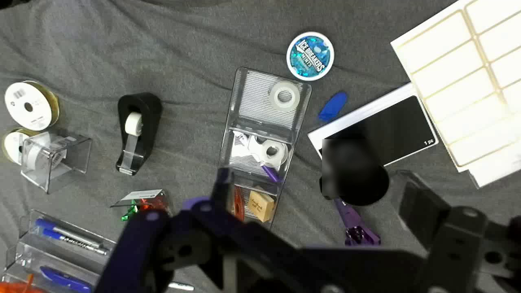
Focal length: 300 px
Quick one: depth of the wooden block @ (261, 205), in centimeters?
59.4cm

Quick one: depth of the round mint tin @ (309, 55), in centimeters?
50.6cm

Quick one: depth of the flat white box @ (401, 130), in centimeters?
54.6cm

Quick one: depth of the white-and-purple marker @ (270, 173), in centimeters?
59.7cm

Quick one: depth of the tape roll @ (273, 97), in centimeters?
54.4cm

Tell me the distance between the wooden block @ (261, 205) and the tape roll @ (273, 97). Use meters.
0.214m

